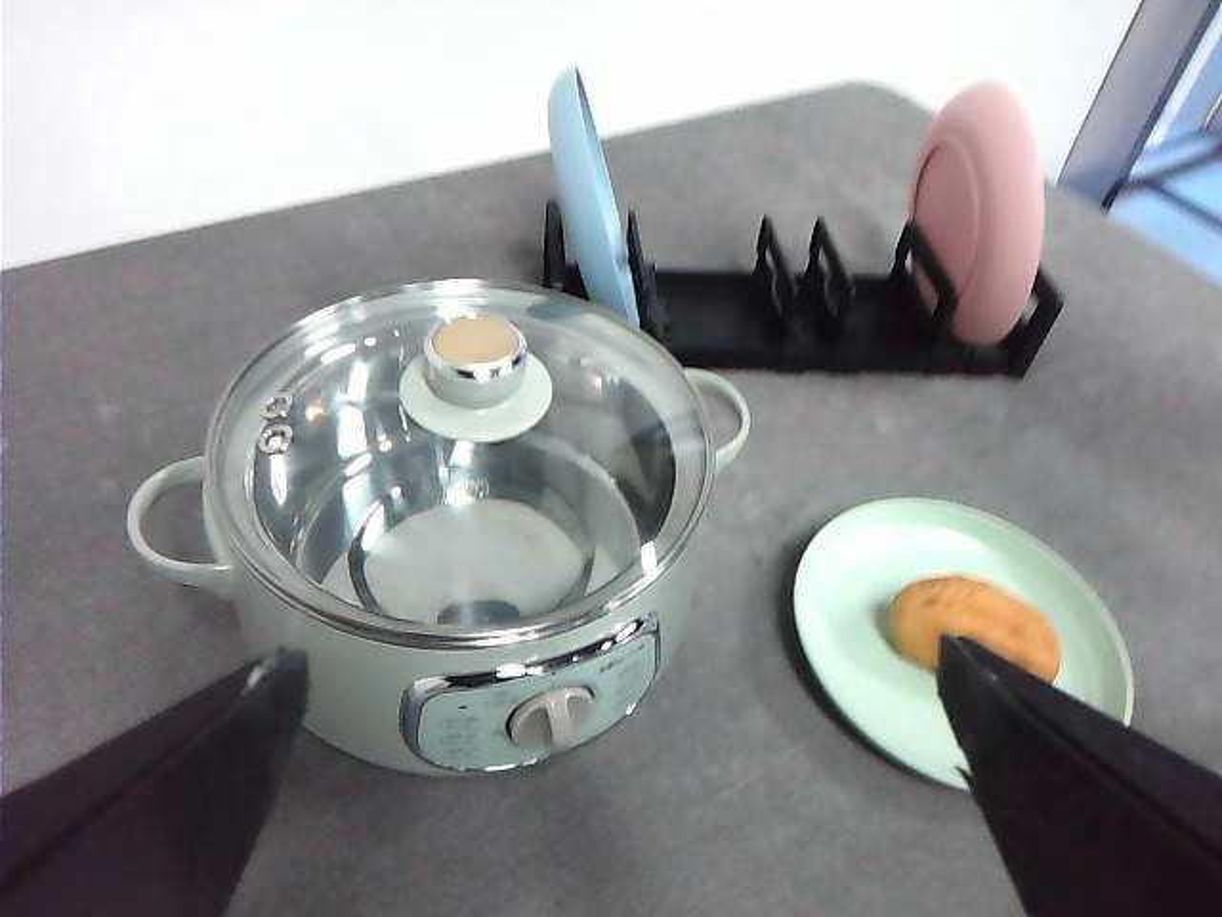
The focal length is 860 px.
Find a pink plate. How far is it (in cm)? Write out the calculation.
Position in the image: (978, 190)
Edges: (977, 85), (977, 344)
Apparent size = 344 - 85 = 259 px
Actual size ≈ 19.3 cm
Depth = focal length · actual size / apparent size = 860 · 19.3 / 259 = 64.1 cm
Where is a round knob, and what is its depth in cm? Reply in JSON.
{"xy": [545, 725], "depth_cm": 37.9}
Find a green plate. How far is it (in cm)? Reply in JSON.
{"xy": [884, 545], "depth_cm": 58.3}
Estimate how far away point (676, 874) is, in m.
0.43
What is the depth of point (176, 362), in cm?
64.3
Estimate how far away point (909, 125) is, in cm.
109.3
